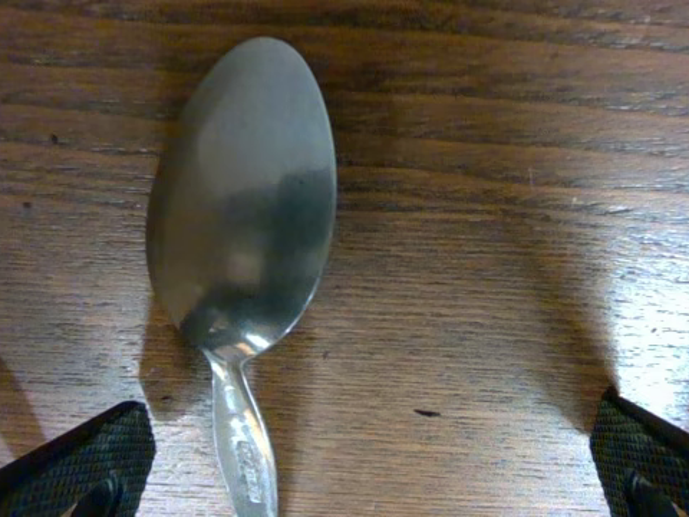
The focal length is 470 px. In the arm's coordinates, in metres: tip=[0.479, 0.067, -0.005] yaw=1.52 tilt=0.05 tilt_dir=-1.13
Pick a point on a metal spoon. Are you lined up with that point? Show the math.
Metal spoon: at (241, 206)
Spot straight below the gripper: (372, 413)
Gap right in the image ≈ -0.020 m
Gap up in the image ≈ 0.049 m
Image right, in the arm's axes = (cos(yaw), sin(yaw)) = (cos(1.52), sin(1.52)) = (0.051, 0.999)
Image up, in the arm's axes = (-sin(yaw), cos(yaw)) = (-0.999, 0.051)
Move = gap right × image right + gap up × image up = -0.020 × (0.051, 0.999) + 0.049 × (-0.999, 0.051) = (-0.050, -0.017) m
Goal = tip + move = (0.479, 0.067) + (-0.050, -0.017) = (0.429, 0.050) m
Length of the move = √((-0.050)² + (-0.017)²) = 0.053 m
Lined up (within 0.02 m)? 0.053 ≥ 0.02, so no
